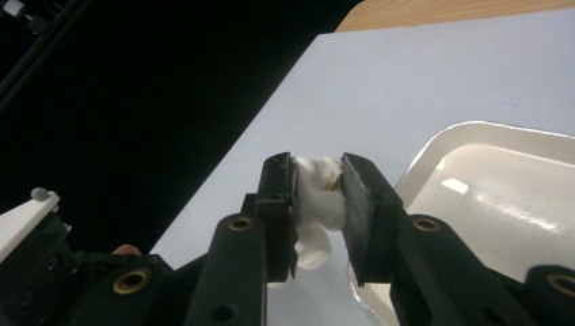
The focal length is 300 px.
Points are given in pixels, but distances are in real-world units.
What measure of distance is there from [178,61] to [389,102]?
77.3 centimetres

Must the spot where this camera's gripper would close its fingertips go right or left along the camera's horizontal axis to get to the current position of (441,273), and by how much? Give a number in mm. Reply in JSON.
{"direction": "right", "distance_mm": 20}

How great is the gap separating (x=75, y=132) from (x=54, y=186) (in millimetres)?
192

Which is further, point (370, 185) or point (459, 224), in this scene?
point (459, 224)

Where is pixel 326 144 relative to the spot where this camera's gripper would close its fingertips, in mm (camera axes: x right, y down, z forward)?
(36, -27, 225)

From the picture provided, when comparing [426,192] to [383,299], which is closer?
[383,299]

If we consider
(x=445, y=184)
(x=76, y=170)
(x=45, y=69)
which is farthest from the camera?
(x=76, y=170)

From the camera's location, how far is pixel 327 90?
39.6cm

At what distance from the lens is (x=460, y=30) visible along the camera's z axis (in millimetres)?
292

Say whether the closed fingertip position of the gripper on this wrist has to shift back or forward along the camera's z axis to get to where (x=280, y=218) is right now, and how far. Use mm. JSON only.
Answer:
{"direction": "back", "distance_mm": 35}

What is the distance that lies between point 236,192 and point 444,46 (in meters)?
0.300

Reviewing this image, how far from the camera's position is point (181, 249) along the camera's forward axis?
1.403ft

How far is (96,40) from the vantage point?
0.826m

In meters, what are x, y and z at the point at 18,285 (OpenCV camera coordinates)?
(-0.124, 0.057, 0.135)

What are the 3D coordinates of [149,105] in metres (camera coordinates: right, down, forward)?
(-0.430, -0.180, 0.921)

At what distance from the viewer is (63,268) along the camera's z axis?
0.160 meters

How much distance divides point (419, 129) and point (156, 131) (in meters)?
0.885

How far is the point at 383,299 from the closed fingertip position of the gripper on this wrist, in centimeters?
13.7

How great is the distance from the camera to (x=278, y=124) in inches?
17.22

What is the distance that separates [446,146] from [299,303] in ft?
0.571

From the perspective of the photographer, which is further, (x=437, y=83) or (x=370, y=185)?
(x=437, y=83)

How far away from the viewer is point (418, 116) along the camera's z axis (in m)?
0.270

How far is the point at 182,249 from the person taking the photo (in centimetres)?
42.6

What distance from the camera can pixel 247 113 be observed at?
1.015 metres

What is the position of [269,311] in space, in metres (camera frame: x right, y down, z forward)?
(-0.016, 0.133, 0.263)

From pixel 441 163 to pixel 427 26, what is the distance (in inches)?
7.45

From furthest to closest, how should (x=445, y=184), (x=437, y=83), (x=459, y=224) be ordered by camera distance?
(x=437, y=83) → (x=445, y=184) → (x=459, y=224)
